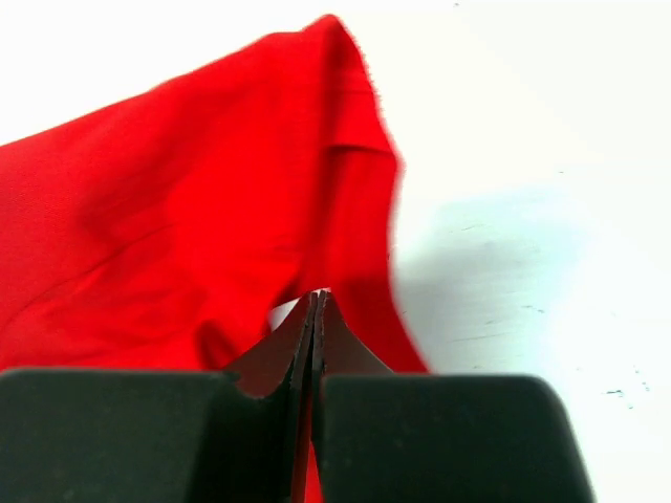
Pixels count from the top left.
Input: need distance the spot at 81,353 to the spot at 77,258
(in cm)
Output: 4.6 cm
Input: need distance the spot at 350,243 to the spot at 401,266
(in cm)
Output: 2.5 cm
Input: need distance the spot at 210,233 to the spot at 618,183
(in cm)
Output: 16.5 cm
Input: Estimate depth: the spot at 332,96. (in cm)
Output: 15.6 cm
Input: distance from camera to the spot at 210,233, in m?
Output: 0.176 m
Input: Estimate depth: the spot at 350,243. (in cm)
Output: 16.9 cm
